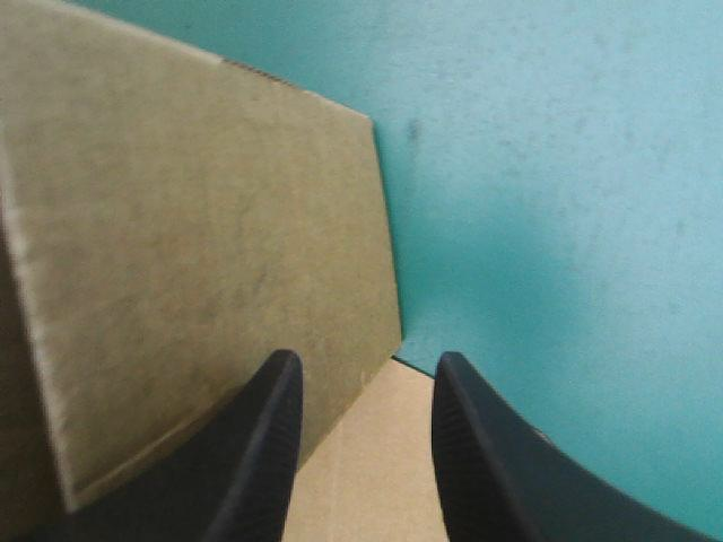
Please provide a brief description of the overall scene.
A close-up view shows brown cardboard panels, with one large panel rising on the left and another flat piece at the bottom. A teal surface fills the upper and right-hand parts of the view. Two dark gripper fingers extend from the bottom edge, with nothing held between their tips.
How far off is the side wall at [205, 250] from the spot at [280, 90]? Answer in a sentence.
A string stretched from the spot at [280, 90] to the side wall at [205, 250] would measure 6.4 centimeters.
Depth to the spot at [465, 459], please. Answer in a sentence.
From where the picture was taken, the spot at [465, 459] is about 9.1 centimeters away.
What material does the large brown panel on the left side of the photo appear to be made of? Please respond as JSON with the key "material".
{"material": "cardboard"}
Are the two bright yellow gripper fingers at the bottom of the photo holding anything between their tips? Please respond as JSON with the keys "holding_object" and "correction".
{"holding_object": false, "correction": "The gripper fingers are black, not bright yellow."}
How far from the camera would you say the side wall at [205, 250] is? Answer in a sentence.
The side wall at [205, 250] sits 11.5 centimeters from the camera.
